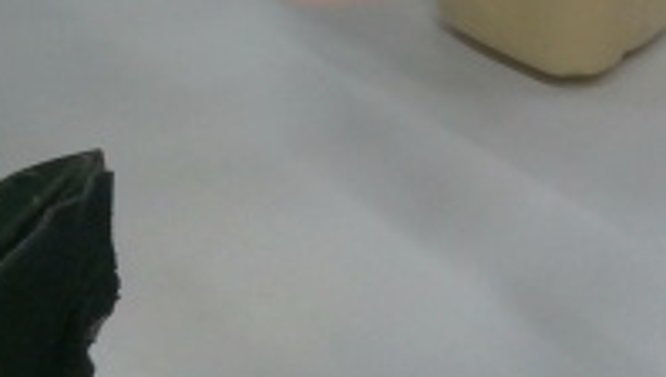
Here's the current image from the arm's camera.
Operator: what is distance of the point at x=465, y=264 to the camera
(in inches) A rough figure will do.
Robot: Looks like 9 in.
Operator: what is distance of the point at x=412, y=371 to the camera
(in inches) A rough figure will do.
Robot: Looks like 8 in.
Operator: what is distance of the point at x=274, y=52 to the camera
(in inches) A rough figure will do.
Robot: Looks like 12 in.
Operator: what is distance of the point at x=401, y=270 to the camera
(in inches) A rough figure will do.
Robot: Looks like 9 in.
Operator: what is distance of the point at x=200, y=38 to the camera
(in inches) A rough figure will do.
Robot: Looks like 12 in.
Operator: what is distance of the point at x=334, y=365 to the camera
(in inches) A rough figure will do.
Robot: Looks like 8 in.
